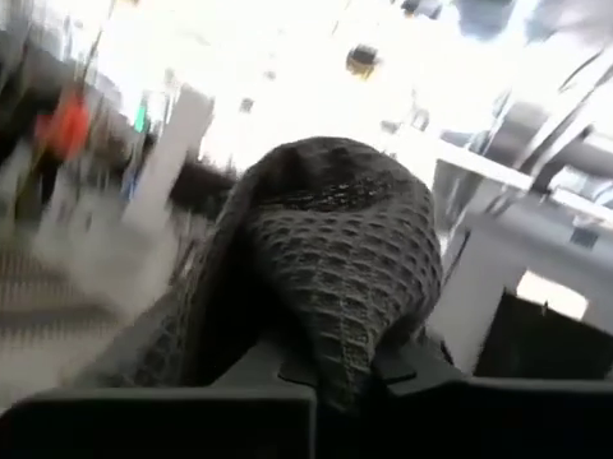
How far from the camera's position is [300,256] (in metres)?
0.080

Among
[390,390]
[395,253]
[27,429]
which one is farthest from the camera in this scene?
[395,253]

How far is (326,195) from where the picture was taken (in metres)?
0.097

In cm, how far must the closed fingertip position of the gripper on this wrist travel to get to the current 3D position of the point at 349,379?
4.4

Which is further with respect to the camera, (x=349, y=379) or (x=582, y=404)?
(x=349, y=379)

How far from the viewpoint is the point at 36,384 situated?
6.879ft

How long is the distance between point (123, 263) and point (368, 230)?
447.8 centimetres

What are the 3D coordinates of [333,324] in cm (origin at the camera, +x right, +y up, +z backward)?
(0.5, -1.6, -7.1)

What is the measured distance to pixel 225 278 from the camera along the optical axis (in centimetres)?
9.1

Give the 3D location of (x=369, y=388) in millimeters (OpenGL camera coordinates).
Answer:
(10, -25, -67)

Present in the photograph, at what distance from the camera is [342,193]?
0.098 metres

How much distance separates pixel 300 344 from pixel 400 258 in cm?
2.8

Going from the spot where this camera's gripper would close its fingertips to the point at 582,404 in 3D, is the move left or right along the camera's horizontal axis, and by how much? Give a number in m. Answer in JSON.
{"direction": "right", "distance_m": 0.020}

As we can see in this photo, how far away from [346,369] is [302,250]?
0.024 meters

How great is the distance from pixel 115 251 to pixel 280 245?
4.505 metres

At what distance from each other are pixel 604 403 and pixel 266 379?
0.039 metres

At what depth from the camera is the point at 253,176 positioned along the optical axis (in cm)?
10.0

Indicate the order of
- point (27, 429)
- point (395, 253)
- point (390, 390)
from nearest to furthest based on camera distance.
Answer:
1. point (27, 429)
2. point (390, 390)
3. point (395, 253)

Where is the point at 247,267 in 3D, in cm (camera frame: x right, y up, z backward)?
(-1.3, -0.8, -8.9)

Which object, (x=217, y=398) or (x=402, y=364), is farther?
(x=402, y=364)

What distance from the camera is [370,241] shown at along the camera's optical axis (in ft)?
0.274

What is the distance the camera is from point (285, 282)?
0.256 feet

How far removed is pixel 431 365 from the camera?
0.067 meters

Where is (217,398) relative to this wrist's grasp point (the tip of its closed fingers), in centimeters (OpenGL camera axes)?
(-1.1, 0.5, 7.5)

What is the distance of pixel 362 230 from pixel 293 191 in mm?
22
